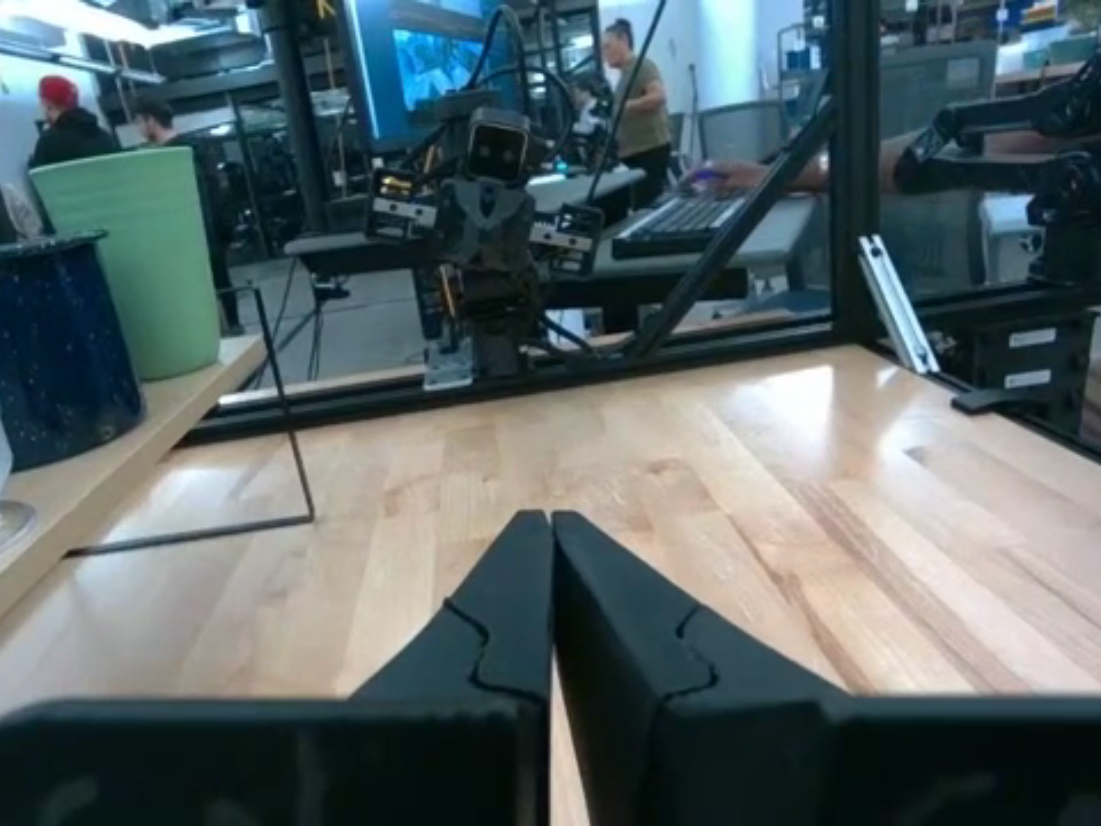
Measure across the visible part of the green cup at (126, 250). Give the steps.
Actual size ≈ 12.1 cm
Opposite edges: (110, 157), (148, 378)
Apparent size = √((148 - 110)² + (378 - 157)²) = 224 px
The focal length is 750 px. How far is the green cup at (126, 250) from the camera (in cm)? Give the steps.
Distance from the camera = focal length · actual size / apparent size = 750 · 12.1 / 224 = 40.5 cm
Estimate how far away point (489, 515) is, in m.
0.527
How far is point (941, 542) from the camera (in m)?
0.408
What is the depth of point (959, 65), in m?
2.104
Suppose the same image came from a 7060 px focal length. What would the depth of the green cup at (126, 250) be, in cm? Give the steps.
Distance from the camera = focal length · actual size / apparent size = 7060 · 12.1 / 224 = 381.4 cm
